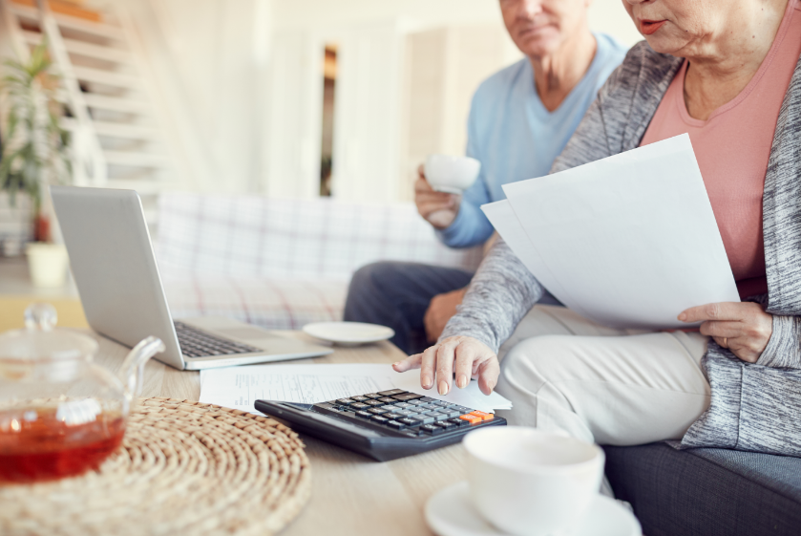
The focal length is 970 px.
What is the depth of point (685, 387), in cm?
94.0
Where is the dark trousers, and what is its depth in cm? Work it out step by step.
Pixel: (400, 297)
Edges: (345, 310), (469, 283)
Size in the image = sqrt((469 - 345)^2 + (310 - 283)^2) = 127 px
Actual size ≈ 21.9 cm
Distance from the camera = focal length * actual size / size in the image = 970 * 21.9 / 127 = 167.3 cm
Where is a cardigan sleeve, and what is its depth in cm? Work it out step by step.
Pixel: (506, 269)
Edges: (474, 336), (615, 75)
Size in the image = sqrt((615 - 474)^2 + (336 - 75)^2) = 297 px
Actual size ≈ 32.5 cm
Distance from the camera = focal length * actual size / size in the image = 970 * 32.5 / 297 = 106.1 cm
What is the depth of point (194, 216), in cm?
226.3
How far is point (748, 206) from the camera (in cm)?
96.5
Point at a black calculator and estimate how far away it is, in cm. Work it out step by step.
Pixel: (383, 421)
Edges: (257, 408), (505, 423)
Size in the image = sqrt((505 - 257)^2 + (423 - 408)^2) = 248 px
Actual size ≈ 19.8 cm
Distance from the camera = focal length * actual size / size in the image = 970 * 19.8 / 248 = 77.4 cm
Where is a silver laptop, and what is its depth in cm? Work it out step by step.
Pixel: (141, 288)
Edges: (50, 190), (298, 358)
Size in the image = sqrt((298 - 50)^2 + (358 - 190)^2) = 300 px
Actual size ≈ 31.5 cm
Distance from the camera = focal length * actual size / size in the image = 970 * 31.5 / 300 = 101.8 cm
